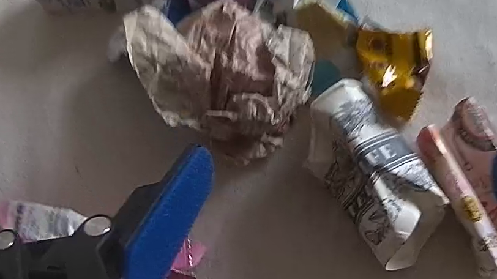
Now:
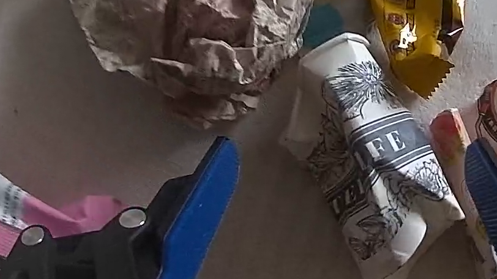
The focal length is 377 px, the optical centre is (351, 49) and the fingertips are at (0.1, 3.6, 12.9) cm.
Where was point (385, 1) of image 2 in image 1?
[369, 52]
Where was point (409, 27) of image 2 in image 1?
[389, 70]
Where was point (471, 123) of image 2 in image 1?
[449, 135]
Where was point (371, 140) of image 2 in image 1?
[369, 152]
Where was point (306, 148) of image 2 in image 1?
[323, 168]
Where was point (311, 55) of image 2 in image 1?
[318, 100]
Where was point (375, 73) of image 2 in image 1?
[367, 106]
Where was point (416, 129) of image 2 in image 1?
[403, 142]
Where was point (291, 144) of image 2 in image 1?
[312, 165]
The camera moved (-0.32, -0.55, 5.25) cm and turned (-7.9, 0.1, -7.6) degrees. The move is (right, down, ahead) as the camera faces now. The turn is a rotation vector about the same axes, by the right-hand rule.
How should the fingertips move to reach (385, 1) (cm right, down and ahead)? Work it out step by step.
Match in image 1: (369, 52)
Lens distortion: small
Corrected for the turn = (369, 52) rotated by (7.9, -0.1, 7.6) degrees = (371, 2)
Parallax in x = 371 - 385 = -14 px
Pixels from centre = 371 - 351 = 20 px
Depth = (focal length * move right - pixels from centre * move ahead) / parallax = (377 * (-0.32) - 20 * 5.25) / (-14) = (-120.64 - 105) / (-14) = -225.64 / (-14) = 16.1 cm
Right of the camera = (x - centre x) * depth / focal length = (385 - 351) * 16.1 / 377 = 1.5 cm
Down from the camera = (y - centre y) * depth / focal length = (1 - 49) * 16.1 / 377 = -2.0 cm
From the fingertips = (right, down, depth) - fingertips = (1.5, -2.0, 16.1) - (0.1, 3.6, 12.9) = (1.4, -5.6, 3.2) cm
Between the fingers? no
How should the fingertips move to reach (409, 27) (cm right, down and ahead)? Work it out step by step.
Match in image 1: (389, 70)
Lens distortion: small
Corrected for the turn = (389, 70) rotated by (7.9, -0.1, 7.6) degrees = (389, 23)
Parallax in x = 389 - 409 = -20 px
Pixels from centre = 389 - 351 = 38 px
Depth = (focal length * move right - pixels from centre * move ahead) / parallax = (377 * (-0.32) - 38 * 5.25) / (-20) = (-120.64 - 199.5) / (-20) = -320.14 / (-20) = 16.0 cm
Right of the camera = (x - centre x) * depth / focal length = (409 - 351) * 16.0 / 377 = 2.5 cm
Down from the camera = (y - centre y) * depth / focal length = (27 - 49) * 16.0 / 377 = -0.9 cm
From the fingertips = (right, down, depth) - fingertips = (2.5, -0.9, 16.0) - (0.1, 3.6, 12.9) = (2.4, -4.5, 3.1) cm
Between the fingers? no
